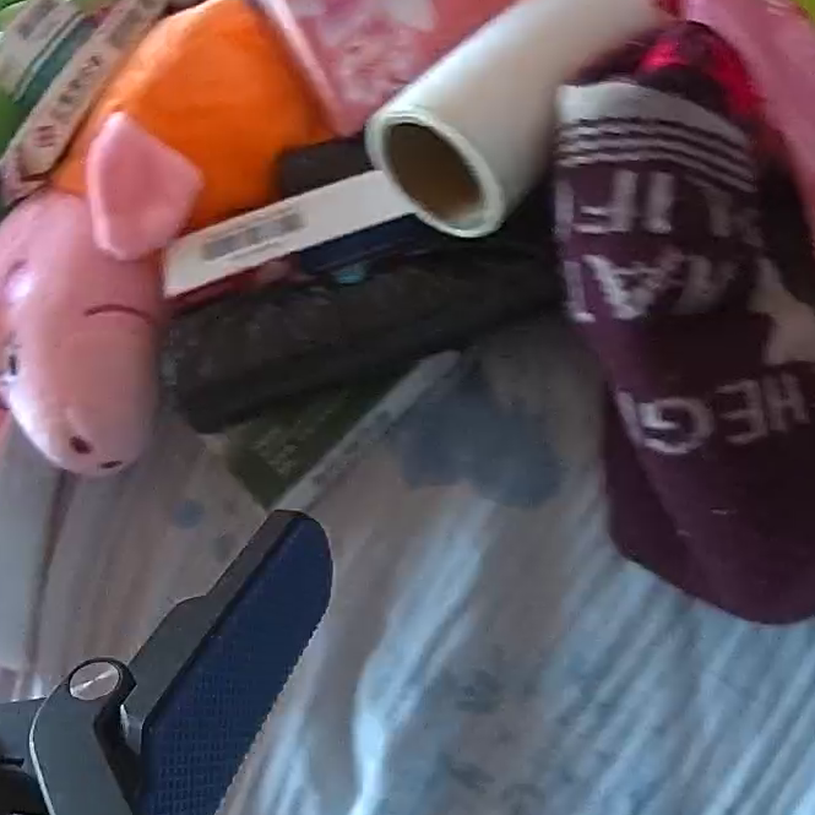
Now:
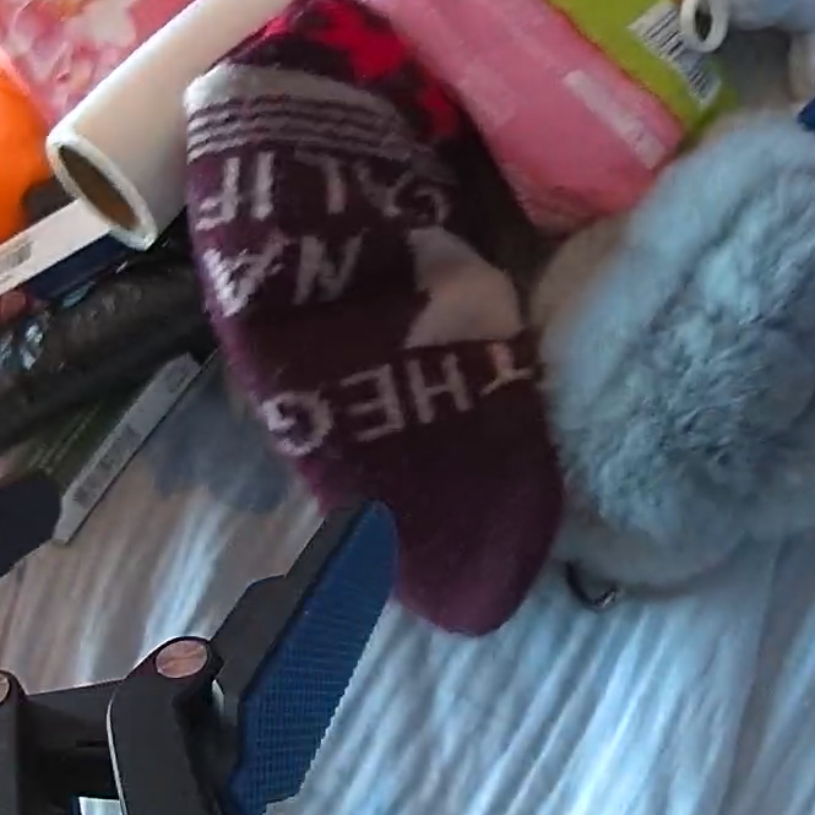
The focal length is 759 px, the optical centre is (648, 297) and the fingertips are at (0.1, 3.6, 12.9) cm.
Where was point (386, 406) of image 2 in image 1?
[752, 415]
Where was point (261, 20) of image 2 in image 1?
[613, 38]
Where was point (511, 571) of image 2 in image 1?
out of view
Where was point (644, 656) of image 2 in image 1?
out of view
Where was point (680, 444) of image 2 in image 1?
out of view
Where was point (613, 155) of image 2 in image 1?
out of view
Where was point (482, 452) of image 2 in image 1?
out of view
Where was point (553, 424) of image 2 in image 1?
out of view
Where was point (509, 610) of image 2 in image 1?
out of view
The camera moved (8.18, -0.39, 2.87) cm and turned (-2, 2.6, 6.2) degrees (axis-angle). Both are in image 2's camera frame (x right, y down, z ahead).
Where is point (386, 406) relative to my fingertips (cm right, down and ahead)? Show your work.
In image 1: (752, 415)
Lens distortion: small
Without the rotation = (752, 415) rotated by (2, -2.6, -6.2) degrees = (727, 378)
Parallax in x = 727 − 386 = 341 px
Pixels from centre = 727 − 648 = 79 px
Depth = (focal length × move right − pixels from centre × move ahead) / parallax = (759 × 8.18 − 79 × 2.87) / 341 = (6208.62 − 226.73) / 341 = 5981.89 / 341 = 17.5 cm
Right of the camera ≈ -6.3 cm
Down from the camera ≈ 2.6 cm
Offset = (right, down, depth) − fingertips = (-6.3, 2.6, 17.5) − (0.1, 3.6, 12.9) = (-6.4, -1.0, 4.6) cm
Would closing now pinch that exact spot? no
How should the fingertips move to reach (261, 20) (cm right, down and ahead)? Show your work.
In image 1: (613, 38)
Lens distortion: too large to triangulate
Depth ≈ 20.2 cm
Right of the camera ≈ -12.0 cm
Down from the camera ≈ -8.6 cm
Offset = (right, down, depth) − fingertips = (-12.0, -8.6, 20.2) − (0.1, 3.6, 12.9) = (-12.1, -12.2, 7.3) cm
Would closing now pinch that exact spot? no
